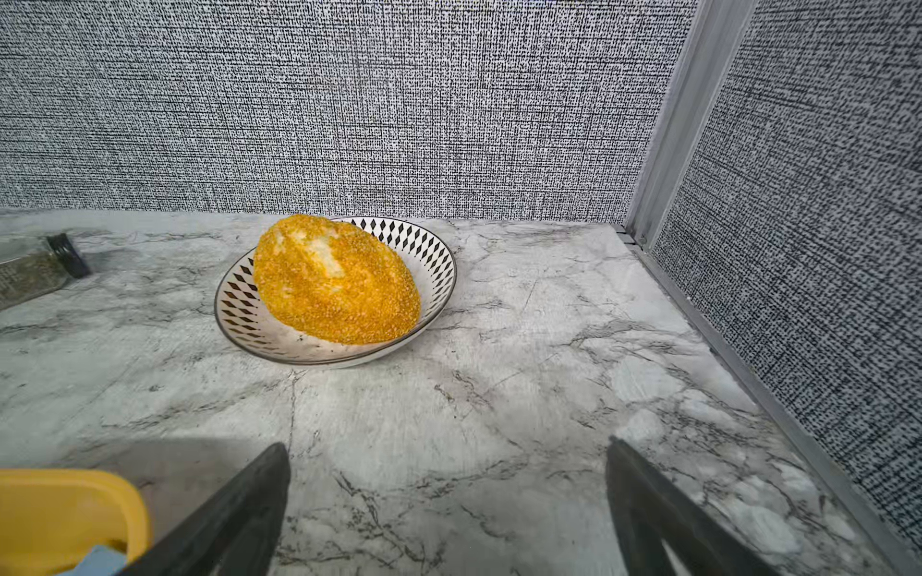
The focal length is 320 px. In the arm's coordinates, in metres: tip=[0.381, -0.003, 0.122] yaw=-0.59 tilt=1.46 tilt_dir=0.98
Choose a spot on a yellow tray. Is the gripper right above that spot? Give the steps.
Yellow tray: at (81, 521)
Where the gripper would land: below the image
Offset right in the image: about -0.147 m
Offset up in the image: about 0.004 m
Image right, in the arm's axes = (cos(yaw), sin(yaw)) = (cos(-0.59), sin(-0.59)) = (0.831, -0.556)
Image up, in the arm's axes = (-sin(yaw), cos(yaw)) = (0.556, 0.831)
Move = offset right * image right + offset up * image up = -0.147 * (0.831, -0.556) + 0.004 * (0.556, 0.831) = (-0.120, 0.085) m
Target = tip + move = (0.381, -0.003) + (-0.120, 0.085) = (0.261, 0.082) m
Length of the move = sqrt((-0.120)^2 + 0.085^2) = 0.147 m
Lined up (within 0.02 m)? 0.147 >= 0.02, so no
